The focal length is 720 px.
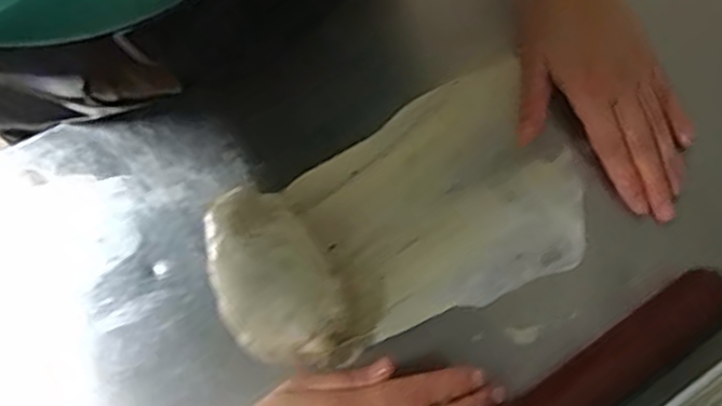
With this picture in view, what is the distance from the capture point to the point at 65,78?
0.457 meters

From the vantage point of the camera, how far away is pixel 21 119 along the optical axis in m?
0.527

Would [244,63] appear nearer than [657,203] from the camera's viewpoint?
No

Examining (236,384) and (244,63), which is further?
(244,63)

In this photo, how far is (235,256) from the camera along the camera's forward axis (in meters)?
0.426

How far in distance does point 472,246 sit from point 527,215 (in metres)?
0.041

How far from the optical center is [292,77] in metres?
0.629

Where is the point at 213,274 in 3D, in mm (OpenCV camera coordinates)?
(-82, 42, 443)

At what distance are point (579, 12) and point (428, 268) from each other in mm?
185

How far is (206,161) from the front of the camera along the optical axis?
19.21 inches

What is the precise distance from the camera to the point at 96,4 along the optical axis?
34.1 centimetres

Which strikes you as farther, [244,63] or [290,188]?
[244,63]

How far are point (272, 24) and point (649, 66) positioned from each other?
0.319 meters

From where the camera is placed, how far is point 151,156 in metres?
0.497

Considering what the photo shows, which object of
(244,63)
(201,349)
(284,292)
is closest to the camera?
(284,292)

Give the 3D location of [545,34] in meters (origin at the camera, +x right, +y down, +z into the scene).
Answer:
(0.116, -0.107, 0.442)

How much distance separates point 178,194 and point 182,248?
34 millimetres

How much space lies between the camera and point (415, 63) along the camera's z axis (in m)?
0.634

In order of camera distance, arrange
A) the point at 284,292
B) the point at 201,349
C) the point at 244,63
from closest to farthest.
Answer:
the point at 284,292
the point at 201,349
the point at 244,63

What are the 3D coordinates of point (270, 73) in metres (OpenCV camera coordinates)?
(-0.070, -0.107, 0.627)

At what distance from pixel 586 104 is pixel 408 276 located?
157 millimetres

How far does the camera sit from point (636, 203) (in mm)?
437

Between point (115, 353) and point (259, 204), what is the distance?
12.3cm
